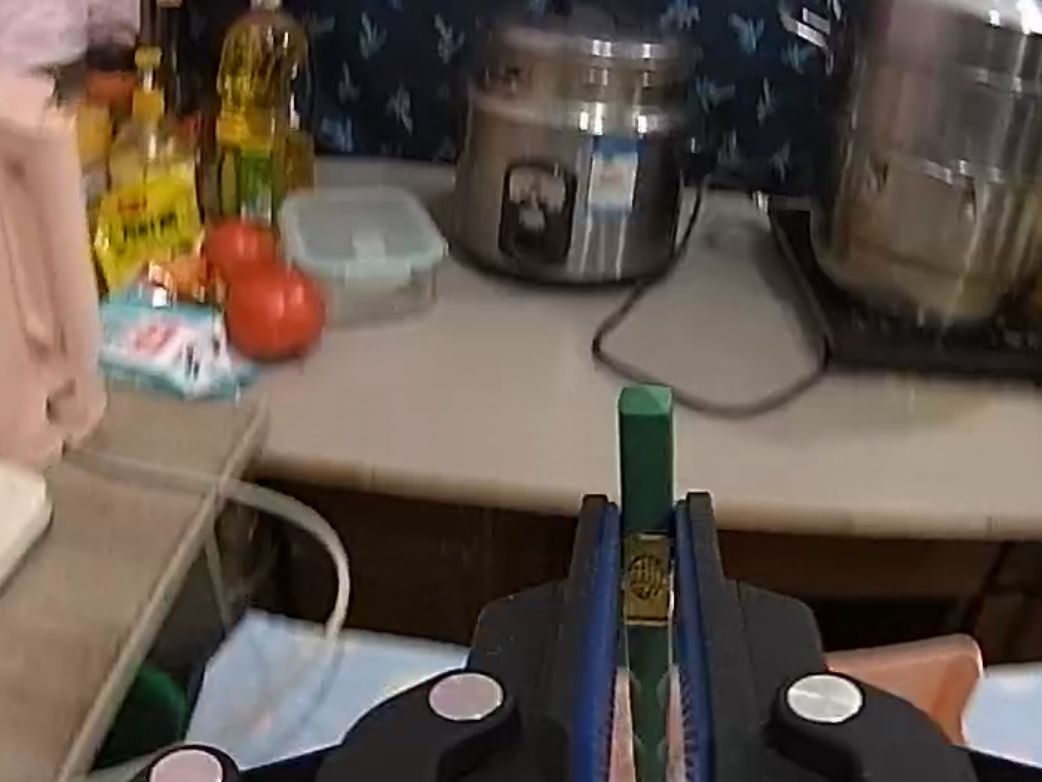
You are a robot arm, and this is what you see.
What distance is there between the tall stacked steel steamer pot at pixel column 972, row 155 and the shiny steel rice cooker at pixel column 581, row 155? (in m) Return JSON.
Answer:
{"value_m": 0.364}
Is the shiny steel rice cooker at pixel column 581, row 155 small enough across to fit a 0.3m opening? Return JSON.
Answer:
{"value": true}
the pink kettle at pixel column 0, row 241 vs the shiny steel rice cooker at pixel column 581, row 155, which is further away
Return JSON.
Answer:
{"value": "shiny steel rice cooker"}
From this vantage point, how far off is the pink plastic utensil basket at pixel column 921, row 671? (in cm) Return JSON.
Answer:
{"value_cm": 38.5}
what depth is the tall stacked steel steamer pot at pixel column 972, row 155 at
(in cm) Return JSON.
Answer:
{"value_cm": 77.5}
